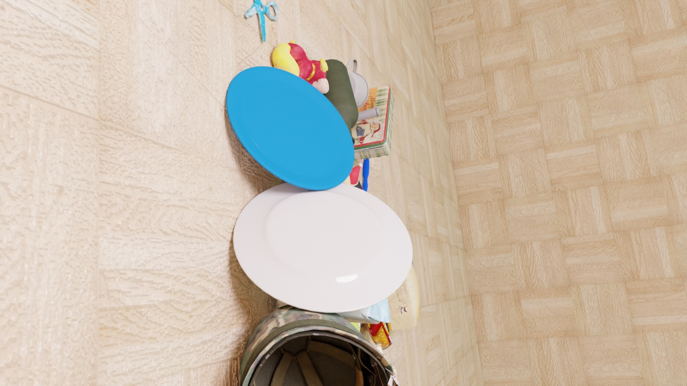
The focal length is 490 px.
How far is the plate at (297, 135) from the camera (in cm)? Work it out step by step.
Edges: (229, 84), (348, 175)
True size ≈ 22.9 cm
Apparent size = √((348 - 229)² + (175 - 84)²) = 150 px
Depth = focal length · true size / apparent size = 490 · 22.9 / 150 = 74.8 cm
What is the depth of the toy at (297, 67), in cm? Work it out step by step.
Edges: (271, 53), (329, 84)
True size ≈ 11.8 cm
Apparent size = √((329 - 271)² + (84 - 53)²) = 66 px
Depth = focal length · true size / apparent size = 490 · 11.8 / 66 = 87.6 cm
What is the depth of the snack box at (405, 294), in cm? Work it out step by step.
Edges: (411, 265), (416, 325)
True size ≈ 14.7 cm
Apparent size = √((416 - 411)² + (325 - 265)²) = 60 px
Depth = focal length · true size / apparent size = 490 · 14.7 / 60 = 120.0 cm
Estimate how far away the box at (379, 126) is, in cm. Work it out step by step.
Edges: (374, 87), (370, 158)
True size ≈ 16.3 cm
Apparent size = √((374 - 370)² + (158 - 87)²) = 71 px
Depth = focal length · true size / apparent size = 490 · 16.3 / 71 = 112.5 cm
